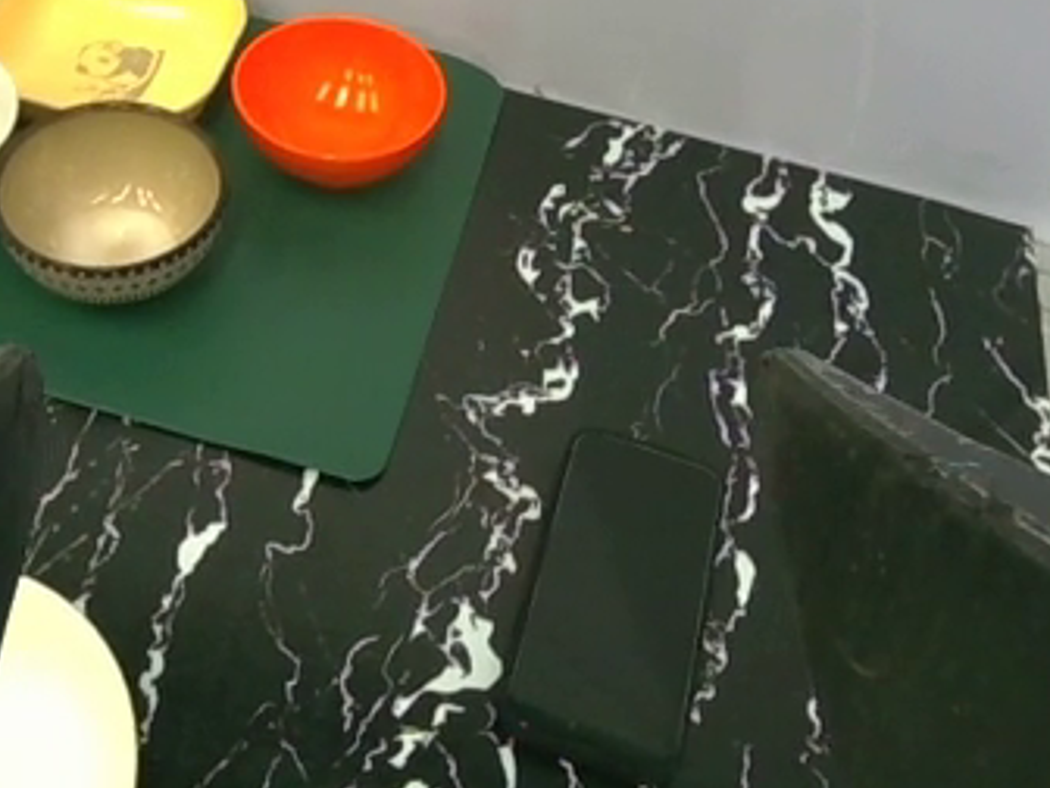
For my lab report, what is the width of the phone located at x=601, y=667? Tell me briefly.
The phone located at x=601, y=667: about 0.072 m.

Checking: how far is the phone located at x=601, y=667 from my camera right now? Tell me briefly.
0.500 m.

